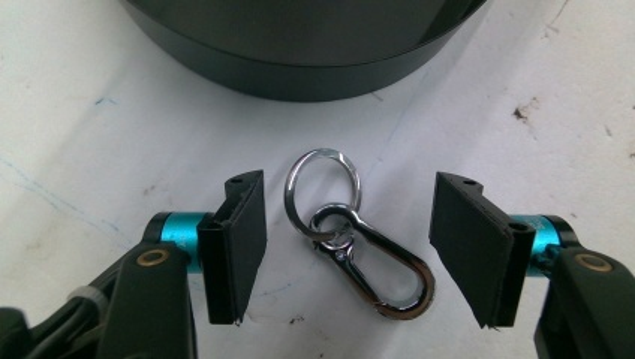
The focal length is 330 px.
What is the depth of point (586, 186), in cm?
12.6
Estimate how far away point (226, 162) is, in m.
0.113
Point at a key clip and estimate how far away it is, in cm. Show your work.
Location: (334, 241)
Endpoints: (298, 161), (413, 317)
Span in pixels = √((413 − 298)² + (317 − 161)²) = 194 px
Physical span ≈ 6.6 cm
Distance from the camera = focal length × physical span / span in pixels = 330 × 6.6 / 194 = 11.2 cm
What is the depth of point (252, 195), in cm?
8.3
